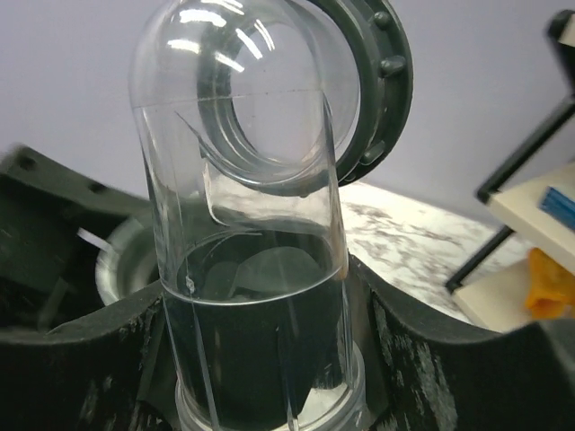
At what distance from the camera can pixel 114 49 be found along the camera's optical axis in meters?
0.630

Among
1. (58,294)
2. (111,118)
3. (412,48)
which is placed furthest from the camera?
(111,118)

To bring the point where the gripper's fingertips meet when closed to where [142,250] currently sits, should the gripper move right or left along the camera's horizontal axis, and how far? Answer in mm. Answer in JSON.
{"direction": "left", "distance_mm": 63}

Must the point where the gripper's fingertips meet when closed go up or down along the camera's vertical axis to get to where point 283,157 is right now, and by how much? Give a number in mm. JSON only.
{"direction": "up", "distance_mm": 36}

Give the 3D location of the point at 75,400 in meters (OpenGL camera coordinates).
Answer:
(-0.037, -0.032, -0.060)

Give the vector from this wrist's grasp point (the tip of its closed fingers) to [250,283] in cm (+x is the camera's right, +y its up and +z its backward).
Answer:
(-0.4, 0.3, 5.8)

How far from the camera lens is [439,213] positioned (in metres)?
0.743

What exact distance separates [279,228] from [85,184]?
0.138 m

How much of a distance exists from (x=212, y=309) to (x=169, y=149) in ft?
0.143

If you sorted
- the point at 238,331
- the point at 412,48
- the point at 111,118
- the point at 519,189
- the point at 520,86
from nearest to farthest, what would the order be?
the point at 238,331
the point at 519,189
the point at 520,86
the point at 412,48
the point at 111,118

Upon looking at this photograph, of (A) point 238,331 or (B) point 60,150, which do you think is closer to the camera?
(A) point 238,331

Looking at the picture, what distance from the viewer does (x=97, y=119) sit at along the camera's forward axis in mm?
645

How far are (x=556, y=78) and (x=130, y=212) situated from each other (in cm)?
60.6

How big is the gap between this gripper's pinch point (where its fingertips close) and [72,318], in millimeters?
112

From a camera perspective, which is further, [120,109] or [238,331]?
[120,109]

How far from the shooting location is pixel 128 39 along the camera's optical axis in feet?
2.113

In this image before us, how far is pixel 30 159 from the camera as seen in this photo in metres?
0.174

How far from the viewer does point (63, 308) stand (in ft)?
0.570

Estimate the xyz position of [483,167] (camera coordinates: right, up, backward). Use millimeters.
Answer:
(362, 93, -654)

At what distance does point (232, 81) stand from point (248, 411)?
8.6 centimetres

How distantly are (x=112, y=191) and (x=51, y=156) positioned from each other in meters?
0.529

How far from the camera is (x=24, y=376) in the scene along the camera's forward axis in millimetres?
49

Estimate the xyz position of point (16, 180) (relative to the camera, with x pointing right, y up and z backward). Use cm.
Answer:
(-12.8, 1.8, -16.4)

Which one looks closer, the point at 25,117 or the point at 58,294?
the point at 58,294

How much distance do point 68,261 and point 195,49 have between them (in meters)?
0.145

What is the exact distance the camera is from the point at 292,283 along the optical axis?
94mm

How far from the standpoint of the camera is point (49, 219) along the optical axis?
17.9cm
